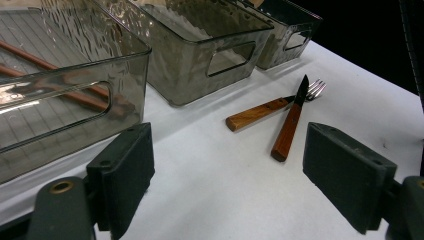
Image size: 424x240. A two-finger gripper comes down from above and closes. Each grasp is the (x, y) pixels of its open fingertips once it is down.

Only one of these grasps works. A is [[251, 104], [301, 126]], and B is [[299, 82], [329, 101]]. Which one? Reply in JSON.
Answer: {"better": "A", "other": "slips"}

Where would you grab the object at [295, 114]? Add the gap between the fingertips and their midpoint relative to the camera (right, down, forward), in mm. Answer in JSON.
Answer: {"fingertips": [[273, 96], [306, 121]], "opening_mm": 55, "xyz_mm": [103, -15, 288]}

